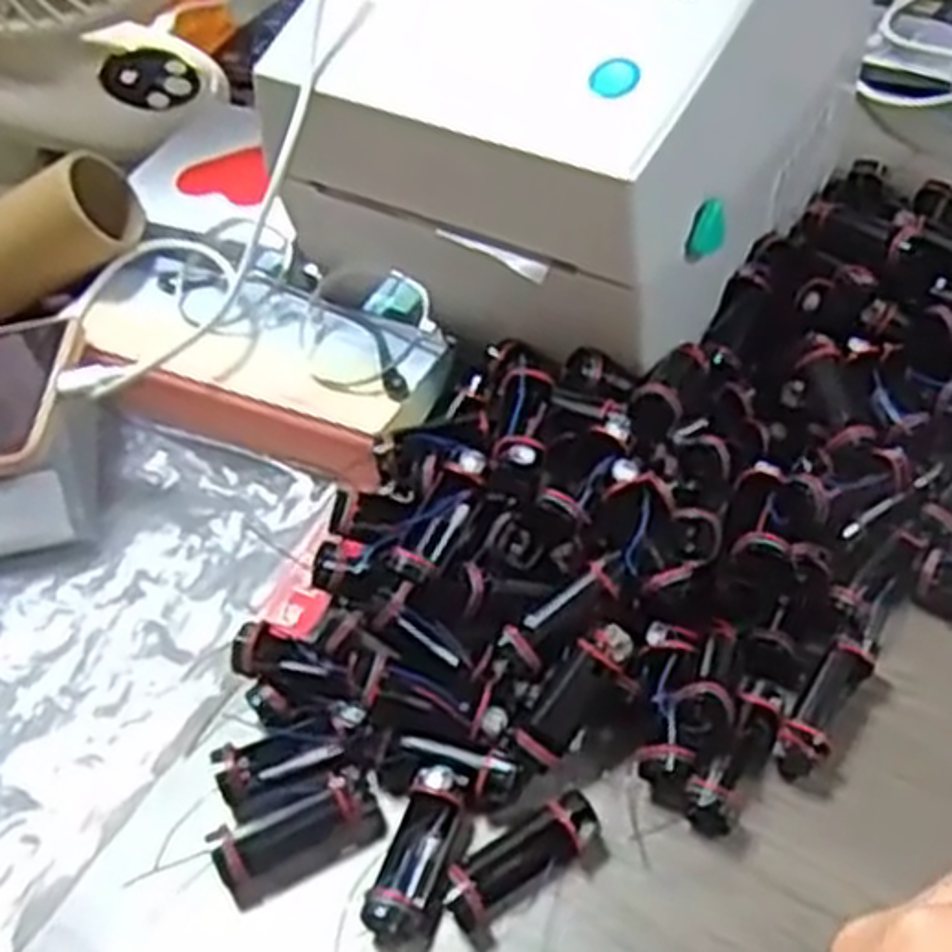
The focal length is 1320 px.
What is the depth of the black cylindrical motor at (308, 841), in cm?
39.7
